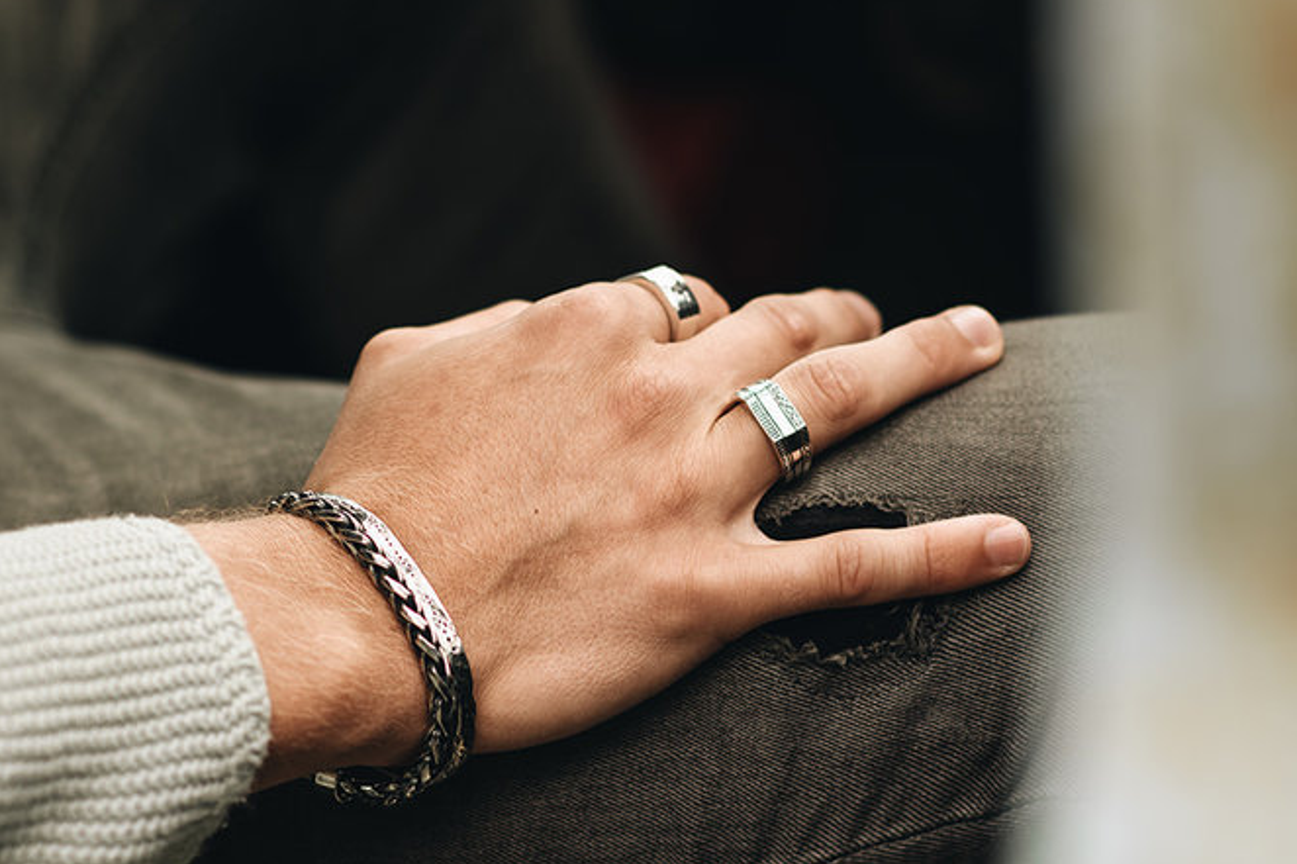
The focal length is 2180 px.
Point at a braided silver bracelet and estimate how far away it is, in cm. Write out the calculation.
Position in the image: (424, 645)
Edges: (353, 500), (435, 778)
Apparent size = √((435 - 353)² + (778 - 500)²) = 290 px
Actual size ≈ 6.2 cm
Depth = focal length × actual size / apparent size = 2180 × 6.2 / 290 = 46.6 cm
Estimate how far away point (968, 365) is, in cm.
50.2
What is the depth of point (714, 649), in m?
0.481
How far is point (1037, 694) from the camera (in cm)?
47.3
